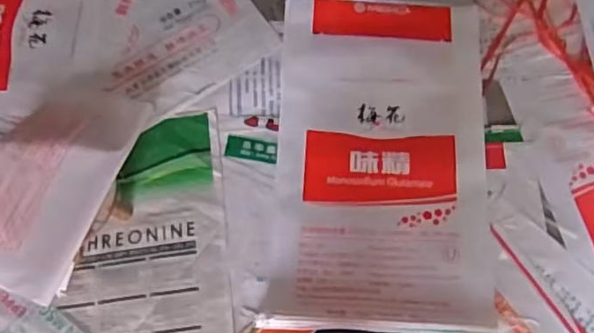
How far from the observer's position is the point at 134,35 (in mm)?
1678

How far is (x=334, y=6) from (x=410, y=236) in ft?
2.20

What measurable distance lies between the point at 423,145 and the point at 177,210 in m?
0.64

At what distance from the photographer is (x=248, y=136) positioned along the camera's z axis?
157.0 centimetres

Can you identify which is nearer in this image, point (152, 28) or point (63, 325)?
point (63, 325)

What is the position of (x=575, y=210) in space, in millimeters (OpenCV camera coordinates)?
(690, 108, 1469)

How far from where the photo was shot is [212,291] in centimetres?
143.1

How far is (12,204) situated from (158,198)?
326 mm

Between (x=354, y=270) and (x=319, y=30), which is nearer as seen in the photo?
(x=354, y=270)

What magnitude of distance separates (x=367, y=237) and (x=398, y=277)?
0.12 m

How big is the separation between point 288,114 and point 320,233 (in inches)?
12.93

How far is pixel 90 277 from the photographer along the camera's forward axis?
1.46m

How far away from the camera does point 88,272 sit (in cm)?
146.8

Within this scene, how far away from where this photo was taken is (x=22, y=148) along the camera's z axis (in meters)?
1.43

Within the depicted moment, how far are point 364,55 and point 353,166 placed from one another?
318 mm

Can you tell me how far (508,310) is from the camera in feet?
4.54

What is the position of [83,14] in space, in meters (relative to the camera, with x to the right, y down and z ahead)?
(-0.592, -0.421, 1.685)

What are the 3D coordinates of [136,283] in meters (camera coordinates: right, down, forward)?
(-0.380, 0.276, 1.449)

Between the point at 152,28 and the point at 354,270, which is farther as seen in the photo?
the point at 152,28

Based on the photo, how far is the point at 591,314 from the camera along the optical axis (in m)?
1.38

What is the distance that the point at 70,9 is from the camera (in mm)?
1685
